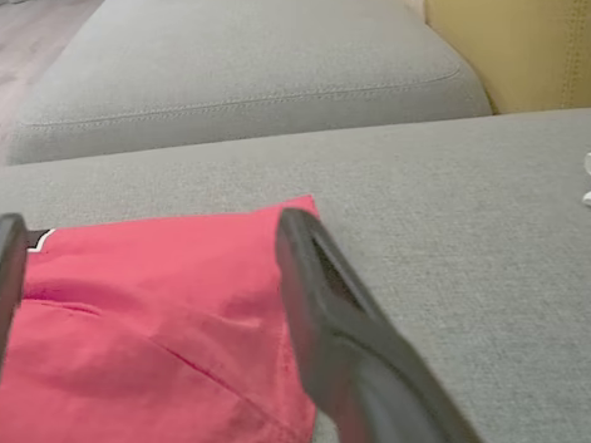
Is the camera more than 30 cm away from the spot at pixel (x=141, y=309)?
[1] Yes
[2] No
2
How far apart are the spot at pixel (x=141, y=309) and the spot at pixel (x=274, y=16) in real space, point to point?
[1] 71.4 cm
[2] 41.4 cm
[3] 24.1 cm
1
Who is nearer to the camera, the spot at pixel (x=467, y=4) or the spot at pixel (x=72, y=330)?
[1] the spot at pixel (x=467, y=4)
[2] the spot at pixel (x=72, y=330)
2
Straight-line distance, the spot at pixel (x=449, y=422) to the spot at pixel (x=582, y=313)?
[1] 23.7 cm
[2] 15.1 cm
1
